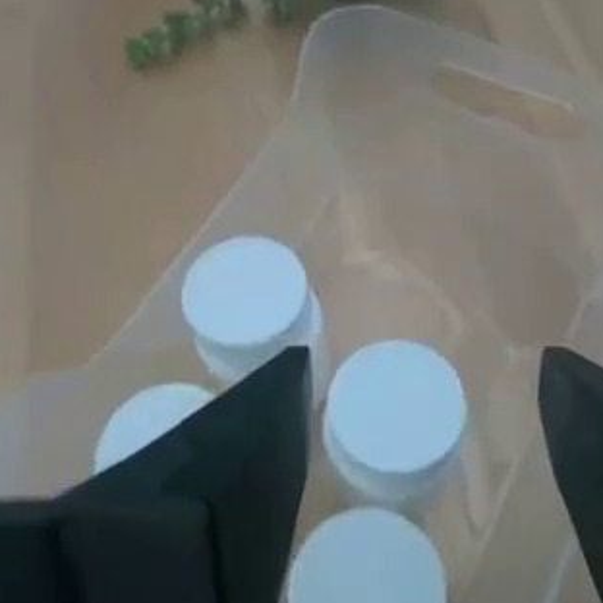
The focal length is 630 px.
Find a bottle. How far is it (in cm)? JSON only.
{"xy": [254, 314], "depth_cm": 17.6}
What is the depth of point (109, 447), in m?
0.157
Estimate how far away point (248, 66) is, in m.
0.327
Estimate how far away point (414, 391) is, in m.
0.166
